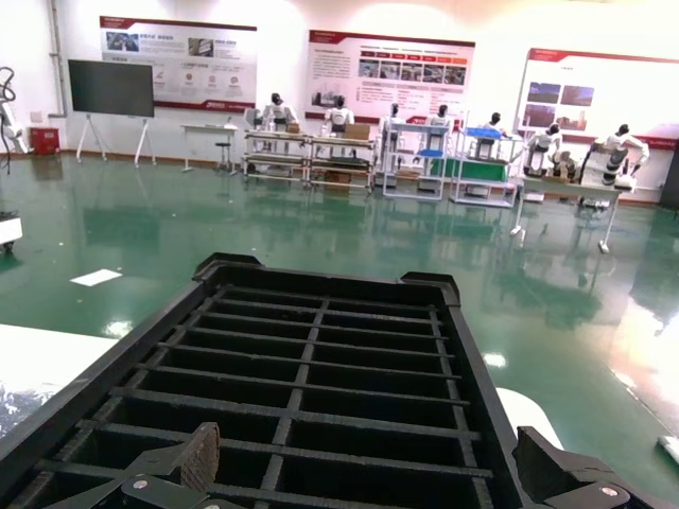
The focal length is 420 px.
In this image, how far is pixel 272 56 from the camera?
6.771m

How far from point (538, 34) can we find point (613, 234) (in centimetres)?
318.0

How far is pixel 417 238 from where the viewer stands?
4.635 metres

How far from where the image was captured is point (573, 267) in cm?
407.3

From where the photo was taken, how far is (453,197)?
6727 millimetres

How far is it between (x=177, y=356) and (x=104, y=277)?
2718 millimetres

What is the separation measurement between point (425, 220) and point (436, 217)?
0.666 feet

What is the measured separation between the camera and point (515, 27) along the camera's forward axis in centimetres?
617.7

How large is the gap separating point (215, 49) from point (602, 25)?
19.653 feet

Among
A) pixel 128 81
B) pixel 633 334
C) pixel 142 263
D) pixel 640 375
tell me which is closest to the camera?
pixel 640 375

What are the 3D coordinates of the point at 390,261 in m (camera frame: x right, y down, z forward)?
(0.441, 0.038, 3.736)

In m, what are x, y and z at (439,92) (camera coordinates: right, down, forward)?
(1.554, -2.608, 6.563)

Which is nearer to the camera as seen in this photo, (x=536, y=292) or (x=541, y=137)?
(x=536, y=292)

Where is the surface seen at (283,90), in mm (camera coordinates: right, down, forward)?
(-964, -2773, 6897)

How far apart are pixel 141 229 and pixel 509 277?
3.396 m

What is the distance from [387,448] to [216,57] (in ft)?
25.455

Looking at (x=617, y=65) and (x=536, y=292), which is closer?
(x=536, y=292)

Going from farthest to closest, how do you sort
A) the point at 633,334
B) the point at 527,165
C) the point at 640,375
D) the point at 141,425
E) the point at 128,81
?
1. the point at 128,81
2. the point at 527,165
3. the point at 633,334
4. the point at 640,375
5. the point at 141,425

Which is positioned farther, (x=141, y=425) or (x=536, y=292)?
(x=536, y=292)

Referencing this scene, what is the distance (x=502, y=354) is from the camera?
2263 mm

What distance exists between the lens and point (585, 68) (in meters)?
6.100

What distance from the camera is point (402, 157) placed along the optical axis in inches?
261.09

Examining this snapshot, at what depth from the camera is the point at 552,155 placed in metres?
5.607
